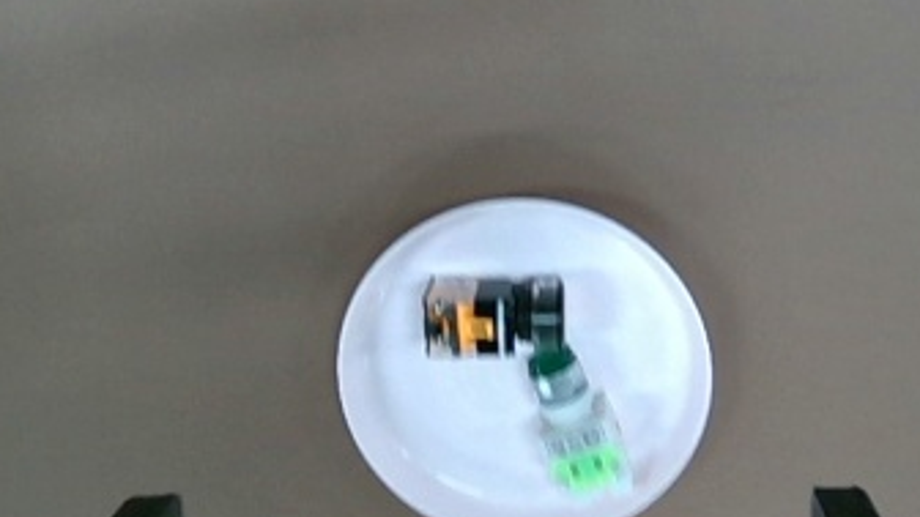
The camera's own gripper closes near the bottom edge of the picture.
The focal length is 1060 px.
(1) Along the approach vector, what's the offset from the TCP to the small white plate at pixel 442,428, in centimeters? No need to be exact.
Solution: about 36 centimeters
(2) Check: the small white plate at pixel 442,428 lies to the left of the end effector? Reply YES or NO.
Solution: YES
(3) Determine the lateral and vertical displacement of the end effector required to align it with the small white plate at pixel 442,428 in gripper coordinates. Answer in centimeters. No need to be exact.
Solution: left: 5 centimeters, then down: 14 centimeters
